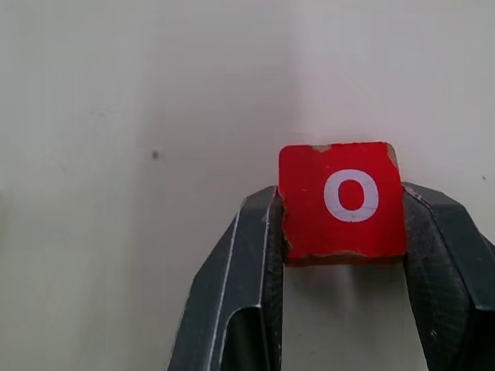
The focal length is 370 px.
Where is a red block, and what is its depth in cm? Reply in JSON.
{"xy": [339, 189], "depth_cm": 9.6}
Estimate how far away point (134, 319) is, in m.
0.092
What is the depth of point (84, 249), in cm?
10.2
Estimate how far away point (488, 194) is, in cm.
9.5
